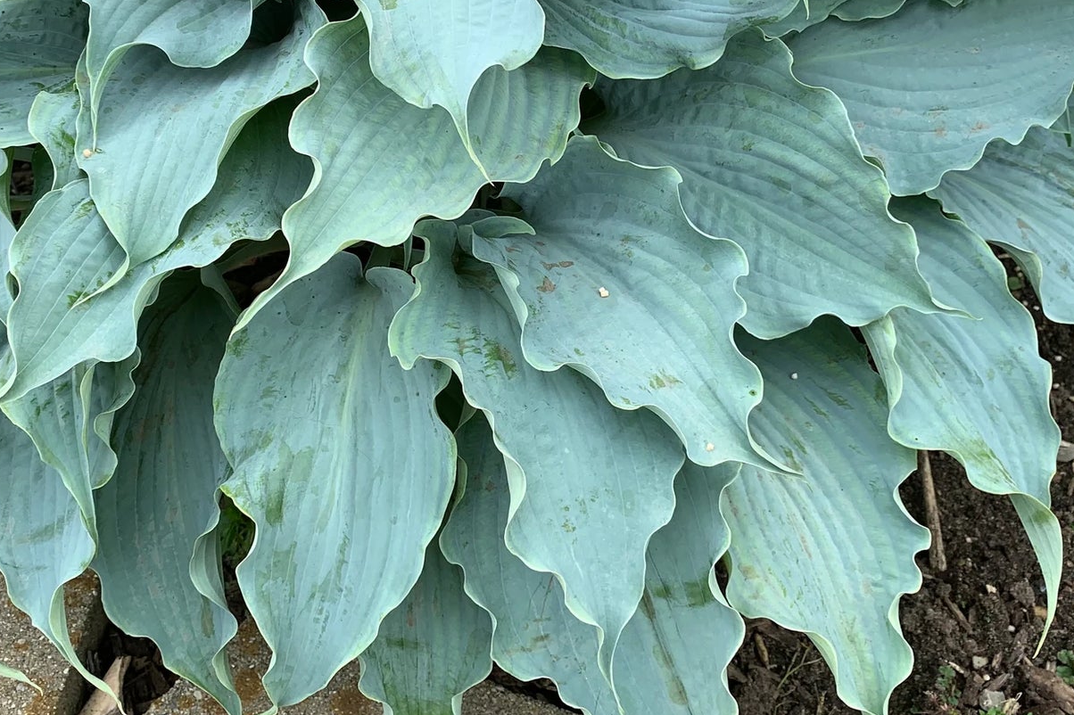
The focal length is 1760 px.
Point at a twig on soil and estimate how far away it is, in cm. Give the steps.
Position in the image: (931, 513)
Edges: (922, 450), (939, 571)
Size in the image = sqrt((939 - 922)**2 + (571 - 450)**2) = 122 px
True size ~ 7.1 cm
Distance from the camera = focal length * true size / size in the image = 1760 * 7.1 / 122 = 102.4 cm
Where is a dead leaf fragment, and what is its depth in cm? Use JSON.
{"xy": [100, 706], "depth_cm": 95.2}
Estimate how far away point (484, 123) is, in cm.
76.7
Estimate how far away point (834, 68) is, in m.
0.857
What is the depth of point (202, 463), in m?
0.842
